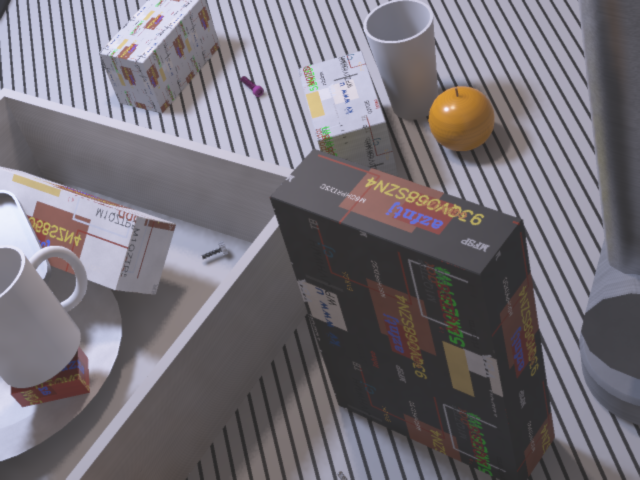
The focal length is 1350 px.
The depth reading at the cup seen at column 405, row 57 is 1.37 m.
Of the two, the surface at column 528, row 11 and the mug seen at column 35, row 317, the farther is the surface at column 528, row 11.
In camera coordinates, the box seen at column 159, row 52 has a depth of 1.50 m.
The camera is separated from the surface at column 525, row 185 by 1.34 m.
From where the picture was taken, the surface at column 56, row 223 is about 1.29 m away.
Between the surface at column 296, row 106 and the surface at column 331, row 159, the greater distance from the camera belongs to the surface at column 296, row 106.
